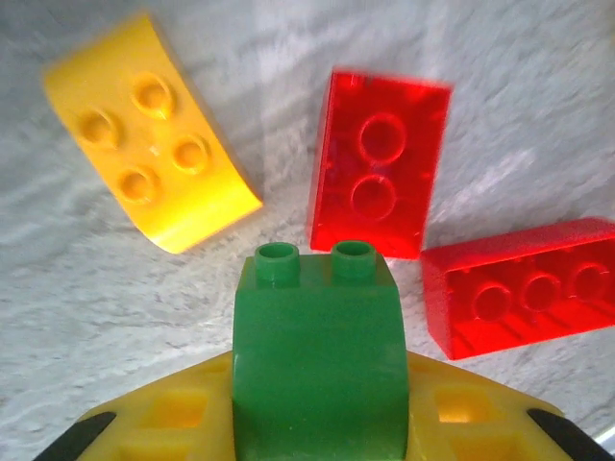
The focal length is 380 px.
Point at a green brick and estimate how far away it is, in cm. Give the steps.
Position in the image: (321, 365)
Opposite edges: (233, 351), (405, 351)
Span in the image = 405 - 233 = 172 px
Physical span ≈ 3.1 cm
Distance = focal length × physical span / span in the image = 380 × 3.1 / 172 = 6.8 cm
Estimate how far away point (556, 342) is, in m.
0.15
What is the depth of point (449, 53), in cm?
11.7
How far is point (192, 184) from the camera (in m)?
0.10
